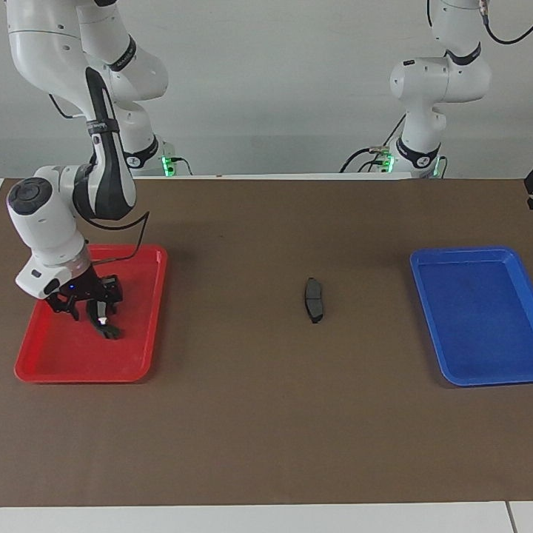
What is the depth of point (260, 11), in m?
1.49
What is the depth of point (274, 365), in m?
0.94
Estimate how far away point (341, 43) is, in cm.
158.9
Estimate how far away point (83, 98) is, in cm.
75.8
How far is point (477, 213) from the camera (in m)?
1.18
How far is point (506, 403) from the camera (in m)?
0.90
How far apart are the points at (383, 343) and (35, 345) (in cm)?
72.2
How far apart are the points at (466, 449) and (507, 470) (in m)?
0.07
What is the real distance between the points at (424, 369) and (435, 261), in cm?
27.5
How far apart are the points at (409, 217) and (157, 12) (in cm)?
105.8
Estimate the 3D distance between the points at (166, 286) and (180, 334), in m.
0.13
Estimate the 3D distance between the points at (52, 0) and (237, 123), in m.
1.16
